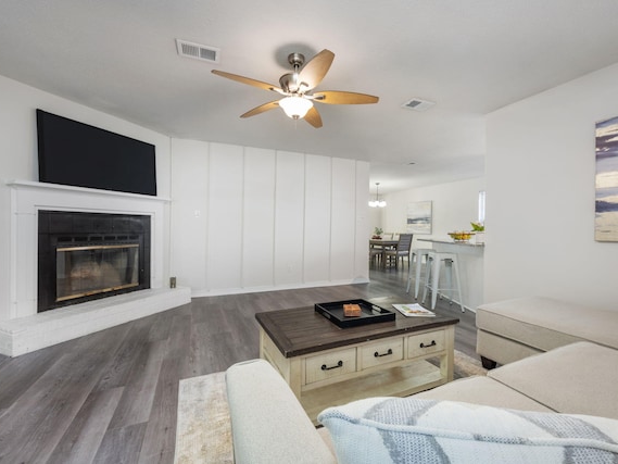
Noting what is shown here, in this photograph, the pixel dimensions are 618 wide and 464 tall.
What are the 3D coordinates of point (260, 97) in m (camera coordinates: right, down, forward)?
(-0.50, -1.38, 2.85)

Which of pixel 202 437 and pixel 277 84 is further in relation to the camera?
pixel 277 84

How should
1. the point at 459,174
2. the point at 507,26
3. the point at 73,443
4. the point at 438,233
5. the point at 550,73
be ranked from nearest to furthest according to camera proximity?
the point at 73,443 → the point at 507,26 → the point at 550,73 → the point at 459,174 → the point at 438,233

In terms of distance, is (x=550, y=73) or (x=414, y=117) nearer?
(x=550, y=73)

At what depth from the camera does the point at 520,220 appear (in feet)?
9.23

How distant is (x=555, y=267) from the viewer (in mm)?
2538

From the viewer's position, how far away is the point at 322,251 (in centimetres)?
520

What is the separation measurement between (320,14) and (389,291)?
410cm

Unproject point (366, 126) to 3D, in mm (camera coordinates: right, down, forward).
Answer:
(757, -1381, 3615)

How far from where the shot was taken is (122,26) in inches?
75.2

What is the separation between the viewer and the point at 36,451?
54.3 inches

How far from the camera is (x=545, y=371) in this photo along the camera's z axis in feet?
3.99

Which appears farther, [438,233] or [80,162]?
[438,233]

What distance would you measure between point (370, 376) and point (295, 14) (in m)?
2.46

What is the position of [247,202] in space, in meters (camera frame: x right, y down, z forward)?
(-1.03, -0.49, 4.63)

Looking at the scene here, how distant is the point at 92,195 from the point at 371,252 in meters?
6.49

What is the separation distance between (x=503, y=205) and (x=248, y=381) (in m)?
3.20

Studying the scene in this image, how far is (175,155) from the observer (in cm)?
421

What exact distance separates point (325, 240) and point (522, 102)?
342 cm

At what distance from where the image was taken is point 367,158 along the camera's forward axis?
5.23 m

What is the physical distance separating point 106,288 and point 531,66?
4.83 metres

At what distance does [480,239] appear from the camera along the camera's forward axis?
358 cm

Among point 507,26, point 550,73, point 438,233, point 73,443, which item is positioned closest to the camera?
point 73,443
